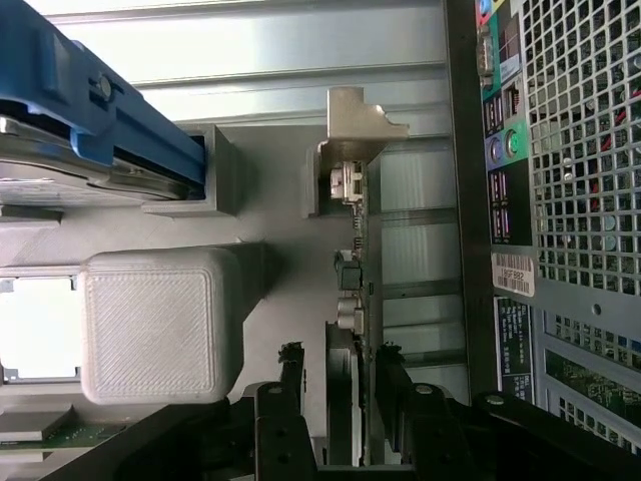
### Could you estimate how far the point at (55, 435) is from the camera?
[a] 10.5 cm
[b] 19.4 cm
[b] 19.4 cm

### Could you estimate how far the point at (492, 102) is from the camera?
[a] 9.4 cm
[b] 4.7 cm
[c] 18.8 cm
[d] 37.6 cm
[c] 18.8 cm

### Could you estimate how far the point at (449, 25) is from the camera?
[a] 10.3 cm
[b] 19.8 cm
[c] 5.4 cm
[b] 19.8 cm

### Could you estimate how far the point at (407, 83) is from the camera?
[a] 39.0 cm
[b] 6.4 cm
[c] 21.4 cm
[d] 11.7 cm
[c] 21.4 cm

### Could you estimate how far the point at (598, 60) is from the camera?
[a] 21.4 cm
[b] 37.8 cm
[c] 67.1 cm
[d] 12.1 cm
[d] 12.1 cm

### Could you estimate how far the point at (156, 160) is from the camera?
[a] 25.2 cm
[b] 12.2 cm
[b] 12.2 cm

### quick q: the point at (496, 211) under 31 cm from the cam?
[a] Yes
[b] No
[a] Yes

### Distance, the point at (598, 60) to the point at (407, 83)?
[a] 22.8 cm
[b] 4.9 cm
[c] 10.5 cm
[c] 10.5 cm

